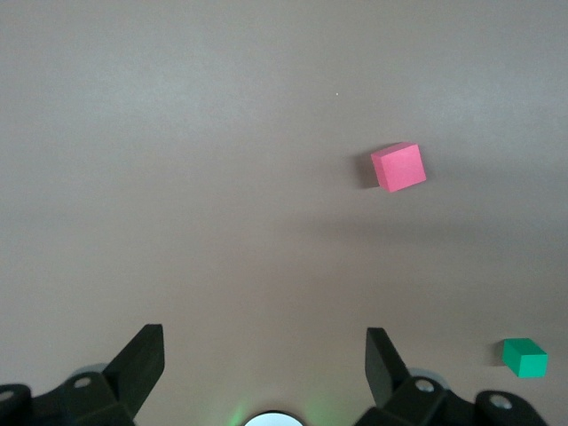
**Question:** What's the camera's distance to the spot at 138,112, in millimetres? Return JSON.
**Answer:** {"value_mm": 563}

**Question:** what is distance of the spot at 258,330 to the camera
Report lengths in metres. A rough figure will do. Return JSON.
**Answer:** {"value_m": 0.67}

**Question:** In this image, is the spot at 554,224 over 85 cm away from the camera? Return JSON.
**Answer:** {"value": false}

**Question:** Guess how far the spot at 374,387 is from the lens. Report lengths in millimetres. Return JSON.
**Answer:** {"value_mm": 133}

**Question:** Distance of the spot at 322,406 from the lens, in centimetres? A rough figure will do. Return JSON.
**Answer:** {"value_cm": 71}

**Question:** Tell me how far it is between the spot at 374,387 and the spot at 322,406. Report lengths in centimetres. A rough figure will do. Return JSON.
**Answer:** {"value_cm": 67}

